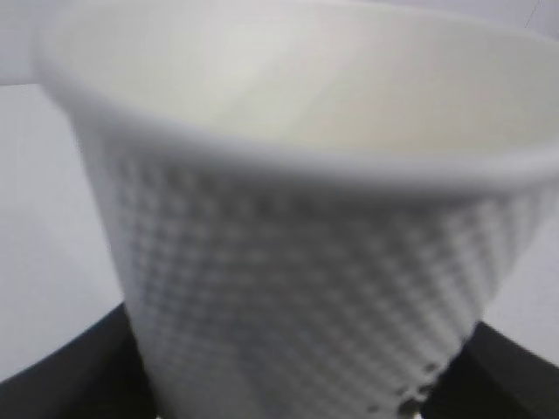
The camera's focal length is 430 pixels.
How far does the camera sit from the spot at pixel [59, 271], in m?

0.253 meters

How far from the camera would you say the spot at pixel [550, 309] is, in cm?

29.5 centimeters

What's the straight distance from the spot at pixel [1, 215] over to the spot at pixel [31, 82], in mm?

177 millimeters

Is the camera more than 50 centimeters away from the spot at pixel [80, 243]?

No

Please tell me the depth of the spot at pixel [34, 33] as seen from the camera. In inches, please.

14.8 inches

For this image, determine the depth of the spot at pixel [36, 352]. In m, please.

0.215 meters

